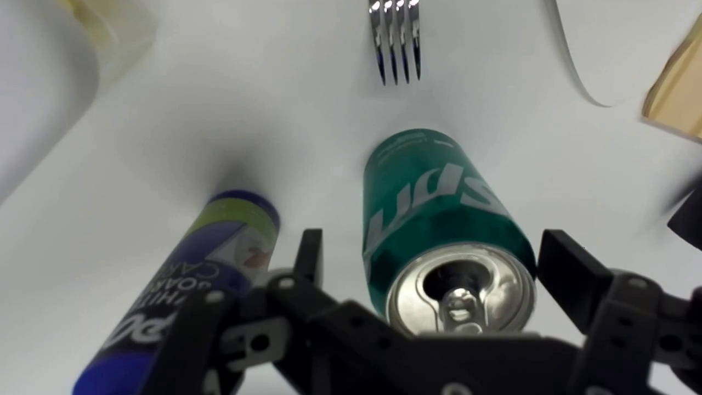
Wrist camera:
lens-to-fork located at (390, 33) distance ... 19.9 cm
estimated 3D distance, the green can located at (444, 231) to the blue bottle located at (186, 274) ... 10.7 cm
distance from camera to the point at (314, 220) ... 25.9 cm
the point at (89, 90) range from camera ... 12.0 cm
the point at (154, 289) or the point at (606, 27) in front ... the point at (154, 289)
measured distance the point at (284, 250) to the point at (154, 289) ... 11.2 cm
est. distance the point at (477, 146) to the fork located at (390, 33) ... 8.4 cm
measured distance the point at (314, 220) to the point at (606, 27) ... 19.3 cm
